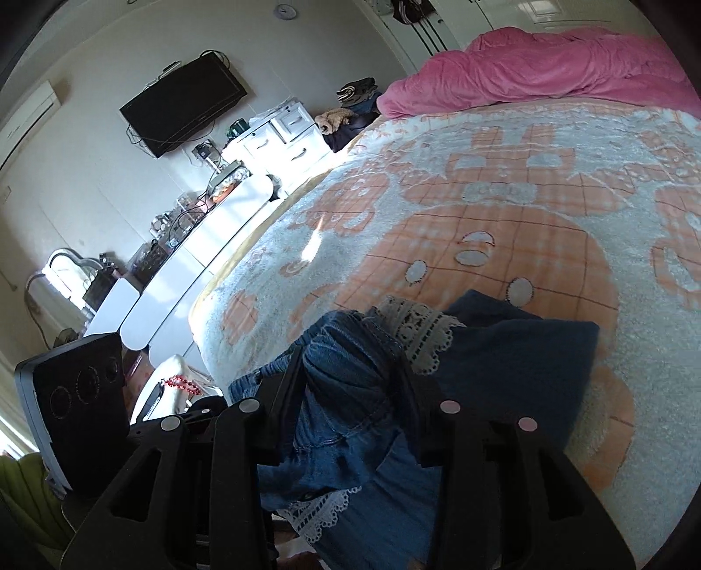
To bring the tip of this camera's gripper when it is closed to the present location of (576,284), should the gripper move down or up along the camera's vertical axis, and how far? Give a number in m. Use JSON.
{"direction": "up", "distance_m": 0.039}

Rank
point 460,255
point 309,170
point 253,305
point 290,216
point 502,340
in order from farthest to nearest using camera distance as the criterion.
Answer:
point 309,170 > point 290,216 > point 253,305 > point 460,255 > point 502,340

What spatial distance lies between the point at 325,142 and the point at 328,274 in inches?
62.29

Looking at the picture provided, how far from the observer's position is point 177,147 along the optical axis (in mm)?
1343

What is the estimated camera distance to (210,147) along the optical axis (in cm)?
147.4

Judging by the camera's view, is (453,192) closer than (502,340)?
No

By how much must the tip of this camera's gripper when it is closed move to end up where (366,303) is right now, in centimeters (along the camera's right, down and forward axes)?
(1.9, -1.9, 17.3)

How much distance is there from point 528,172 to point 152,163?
192.4 cm

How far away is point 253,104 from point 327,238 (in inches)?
73.30

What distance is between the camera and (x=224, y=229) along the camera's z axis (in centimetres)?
134.9

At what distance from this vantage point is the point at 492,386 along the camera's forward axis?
14.4 centimetres

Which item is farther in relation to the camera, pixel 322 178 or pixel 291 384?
pixel 322 178

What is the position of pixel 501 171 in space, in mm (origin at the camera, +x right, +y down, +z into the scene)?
(223, -170, 317)

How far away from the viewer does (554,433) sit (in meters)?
0.103

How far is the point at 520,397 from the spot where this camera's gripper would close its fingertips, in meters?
0.108

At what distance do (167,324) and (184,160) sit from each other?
1070 mm

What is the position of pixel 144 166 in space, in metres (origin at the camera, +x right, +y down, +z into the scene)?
(-1.322, -0.789, 1.230)

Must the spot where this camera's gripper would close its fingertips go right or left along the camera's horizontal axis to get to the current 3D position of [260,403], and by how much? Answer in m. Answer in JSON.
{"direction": "left", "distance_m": 0.030}

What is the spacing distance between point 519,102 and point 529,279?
0.580 metres

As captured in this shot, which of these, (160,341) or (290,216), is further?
(160,341)

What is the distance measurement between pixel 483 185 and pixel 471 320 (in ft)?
0.751

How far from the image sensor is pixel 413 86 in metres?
0.614

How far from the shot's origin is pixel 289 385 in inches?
3.68

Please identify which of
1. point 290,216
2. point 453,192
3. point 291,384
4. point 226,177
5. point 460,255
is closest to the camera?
point 291,384

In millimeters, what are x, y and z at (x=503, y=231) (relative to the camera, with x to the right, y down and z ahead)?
(168, -61, 252)

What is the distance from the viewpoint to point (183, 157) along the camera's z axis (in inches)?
54.58

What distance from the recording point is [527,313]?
17.4 cm
